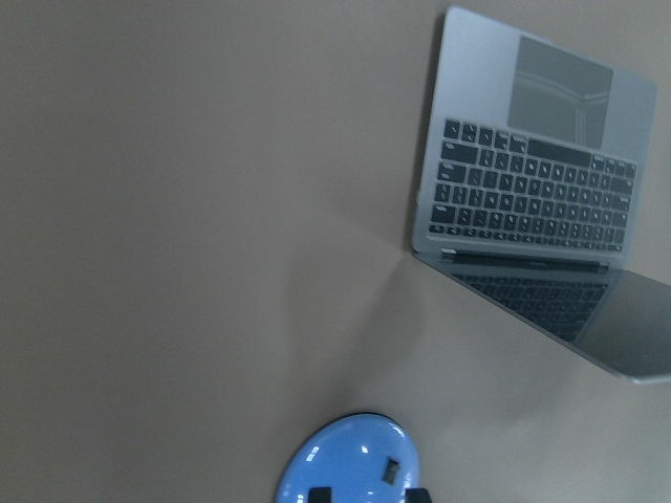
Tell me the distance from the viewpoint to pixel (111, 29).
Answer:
29.2 cm
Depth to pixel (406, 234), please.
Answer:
41.0 cm
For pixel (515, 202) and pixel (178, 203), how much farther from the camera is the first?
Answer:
12.7 cm
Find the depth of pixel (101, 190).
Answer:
30.3 cm
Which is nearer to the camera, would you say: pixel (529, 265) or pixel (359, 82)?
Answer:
pixel (359, 82)
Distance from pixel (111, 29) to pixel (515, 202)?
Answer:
35.1 cm
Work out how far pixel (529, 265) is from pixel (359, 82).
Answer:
22.7 cm
